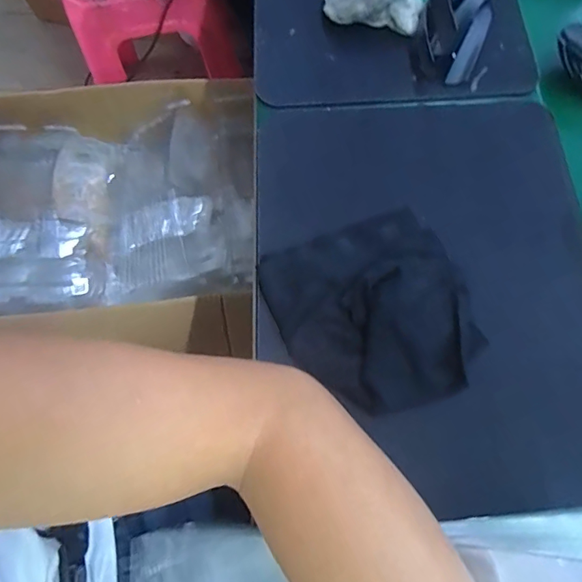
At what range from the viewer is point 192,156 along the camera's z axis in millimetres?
798

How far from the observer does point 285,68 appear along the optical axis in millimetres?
463

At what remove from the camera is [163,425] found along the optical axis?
0.218 m

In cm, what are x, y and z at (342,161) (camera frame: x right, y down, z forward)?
(5.1, -12.8, 42.9)

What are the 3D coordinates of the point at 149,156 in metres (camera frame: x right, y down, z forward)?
(-0.253, -0.243, 0.807)

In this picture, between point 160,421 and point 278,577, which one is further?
point 278,577

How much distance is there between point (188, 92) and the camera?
2.475 ft

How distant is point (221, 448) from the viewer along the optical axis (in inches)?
9.30

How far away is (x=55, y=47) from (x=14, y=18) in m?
0.162

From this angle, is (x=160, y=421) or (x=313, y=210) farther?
(x=313, y=210)

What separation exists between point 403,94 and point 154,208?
43.5cm

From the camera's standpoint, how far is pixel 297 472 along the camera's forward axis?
0.229m

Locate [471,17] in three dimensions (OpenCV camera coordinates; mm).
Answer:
(184, -279, 424)

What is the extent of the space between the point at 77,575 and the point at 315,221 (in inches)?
13.83

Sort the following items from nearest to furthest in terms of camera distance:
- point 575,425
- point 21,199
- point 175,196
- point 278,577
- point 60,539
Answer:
point 575,425 → point 60,539 → point 278,577 → point 175,196 → point 21,199

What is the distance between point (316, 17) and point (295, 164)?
18.7 cm

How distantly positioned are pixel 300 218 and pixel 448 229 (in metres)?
0.139

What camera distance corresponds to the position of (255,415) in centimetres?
24.3

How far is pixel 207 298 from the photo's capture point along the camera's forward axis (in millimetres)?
657

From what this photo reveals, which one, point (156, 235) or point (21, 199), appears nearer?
point (156, 235)

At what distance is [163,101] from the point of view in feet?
2.476

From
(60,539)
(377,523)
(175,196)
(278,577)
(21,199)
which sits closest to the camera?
(377,523)

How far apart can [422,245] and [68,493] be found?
307 mm
